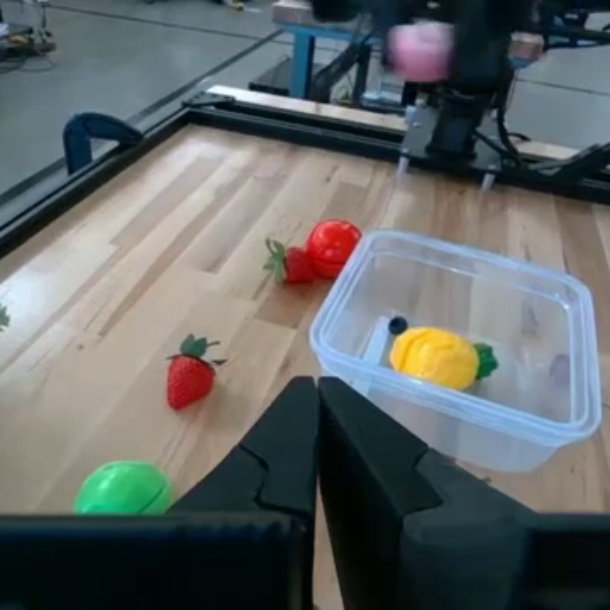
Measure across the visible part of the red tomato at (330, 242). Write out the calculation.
True span ≈ 5.0 cm
Endpoints: (315, 268), (344, 221)
Apparent span = √((344 - 315)² + (268 - 221)²) = 55 px
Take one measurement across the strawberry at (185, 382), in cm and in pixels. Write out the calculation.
True span ≈ 5.3 cm
Endpoints: (174, 407), (206, 339)
Apparent span = √((206 - 174)² + (407 - 339)²) = 75 px
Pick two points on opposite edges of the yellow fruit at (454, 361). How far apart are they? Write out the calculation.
True span ≈ 7.3 cm
Endpoints: (393, 343), (491, 372)
Apparent span = √((491 - 393)² + (372 - 343)²) = 102 px
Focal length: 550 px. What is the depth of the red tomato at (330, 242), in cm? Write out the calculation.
Depth = focal length × true span / apparent span = 550 × 5.0 / 55 = 50.0 cm
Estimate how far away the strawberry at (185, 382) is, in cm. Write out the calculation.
Depth = focal length × true span / apparent span = 550 × 5.3 / 75 = 38.9 cm
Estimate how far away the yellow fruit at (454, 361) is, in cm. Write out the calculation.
Depth = focal length × true span / apparent span = 550 × 7.3 / 102 = 39.4 cm
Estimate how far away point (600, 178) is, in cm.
68.6
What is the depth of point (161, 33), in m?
4.717
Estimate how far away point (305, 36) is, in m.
1.701
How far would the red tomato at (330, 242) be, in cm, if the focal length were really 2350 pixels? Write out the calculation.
Depth = focal length × true span / apparent span = 2350 × 5.0 / 55 = 213.6 cm
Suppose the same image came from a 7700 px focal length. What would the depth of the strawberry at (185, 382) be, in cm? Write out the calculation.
Depth = focal length × true span / apparent span = 7700 × 5.3 / 75 = 544.1 cm
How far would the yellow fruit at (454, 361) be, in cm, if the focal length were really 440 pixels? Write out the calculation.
Depth = focal length × true span / apparent span = 440 × 7.3 / 102 = 31.5 cm
